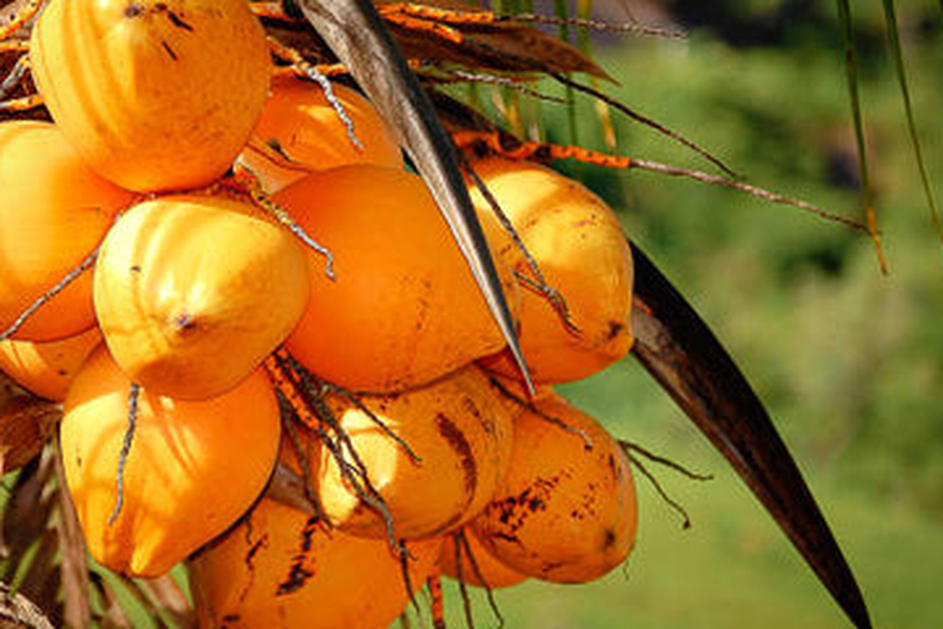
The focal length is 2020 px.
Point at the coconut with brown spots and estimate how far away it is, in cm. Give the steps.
Pixel: (302, 585)
Edge pixels: (192, 590), (425, 580)
Apparent span = √((425 − 192)² + (590 − 580)²) = 233 px
Physical span ≈ 19.2 cm
Distance from the camera = focal length × physical span / apparent span = 2020 × 19.2 / 233 = 166.5 cm
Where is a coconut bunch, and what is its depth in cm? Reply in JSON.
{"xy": [271, 326], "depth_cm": 142.1}
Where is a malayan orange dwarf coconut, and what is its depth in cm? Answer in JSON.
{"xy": [1, 229], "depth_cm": 144.9}
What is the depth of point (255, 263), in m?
1.405
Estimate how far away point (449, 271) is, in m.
1.512
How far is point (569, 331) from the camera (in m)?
1.643
